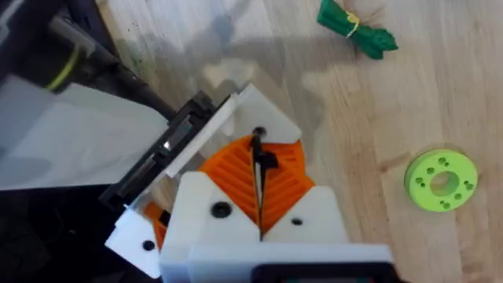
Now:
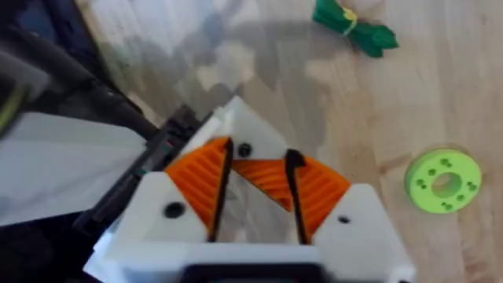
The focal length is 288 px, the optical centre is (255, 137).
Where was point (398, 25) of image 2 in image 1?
[397, 29]
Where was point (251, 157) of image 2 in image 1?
[265, 140]
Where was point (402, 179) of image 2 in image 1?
[402, 177]
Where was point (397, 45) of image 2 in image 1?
[396, 47]
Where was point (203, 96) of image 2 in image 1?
[212, 92]
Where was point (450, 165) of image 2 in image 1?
[448, 164]
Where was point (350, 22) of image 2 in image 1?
[353, 24]
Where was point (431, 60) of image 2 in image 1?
[429, 62]
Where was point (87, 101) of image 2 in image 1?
[112, 82]
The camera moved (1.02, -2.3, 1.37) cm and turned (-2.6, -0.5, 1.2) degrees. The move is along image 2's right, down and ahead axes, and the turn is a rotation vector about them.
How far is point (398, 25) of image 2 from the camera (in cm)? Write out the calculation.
In image 1: (397, 29)
Lens distortion: small
Corrected for the turn = (397, 29) rotated by (2.6, 0.5, -1.2) degrees = (400, 10)
Shift in y = 10 − 25 = -15 px
Pixels from centre = 10 − 137 = -127 px
Depth = (focal length × move down − pixels from centre × move ahead) ÷ shift = (288 × (-2.3) − (-127) × 1.37) ÷ (-15) = (-662.4 − (-173.99)) ÷ (-15) = -488.41 ÷ (-15) = 32.6 cm
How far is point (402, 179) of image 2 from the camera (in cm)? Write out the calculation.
In image 1: (402, 177)
Lens distortion: small
Corrected for the turn = (402, 177) rotated by (2.6, 0.5, -1.2) degrees = (405, 161)
Shift in y = 161 − 179 = -18 px
Pixels from centre = 161 − 137 = 24 px
Depth = (focal length × move down − pixels from centre × move ahead) ÷ shift = (288 × (-2.3) − 24 × 1.37) ÷ (-18) = (-662.4 − 32.88) ÷ (-18) = -695.28 ÷ (-18) = 38.6 cm
